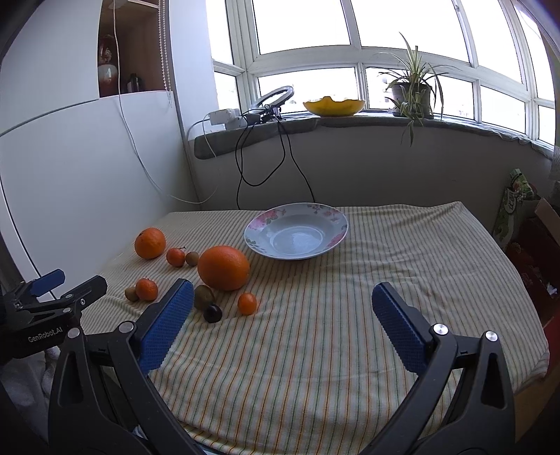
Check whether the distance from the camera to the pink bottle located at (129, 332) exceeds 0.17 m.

no pink bottle in view

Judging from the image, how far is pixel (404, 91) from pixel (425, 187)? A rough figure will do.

0.31 m

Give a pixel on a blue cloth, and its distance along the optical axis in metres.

blue cloth not found

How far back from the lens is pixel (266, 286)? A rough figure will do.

0.29 m

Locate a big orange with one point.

(223, 267)

